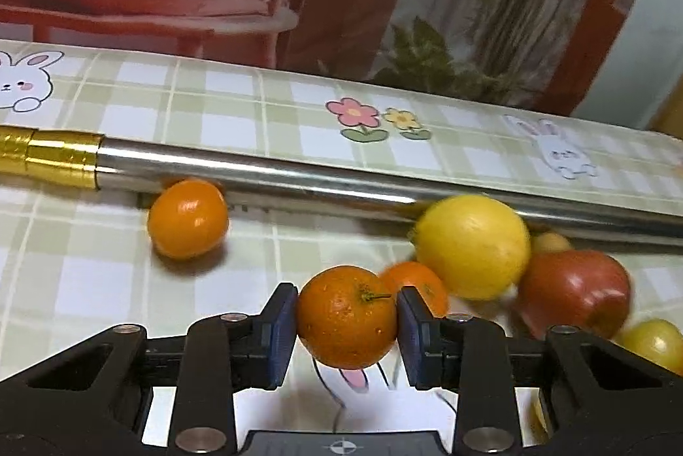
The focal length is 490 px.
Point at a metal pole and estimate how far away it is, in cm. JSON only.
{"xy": [287, 176], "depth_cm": 25.3}
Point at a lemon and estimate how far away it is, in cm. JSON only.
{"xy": [472, 245], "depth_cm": 23.2}
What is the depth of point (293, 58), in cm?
57.5
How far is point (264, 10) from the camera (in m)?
0.519
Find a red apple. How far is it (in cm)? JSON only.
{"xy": [575, 290], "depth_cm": 21.8}
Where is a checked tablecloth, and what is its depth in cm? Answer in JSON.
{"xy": [27, 262], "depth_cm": 19.3}
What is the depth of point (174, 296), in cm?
20.9
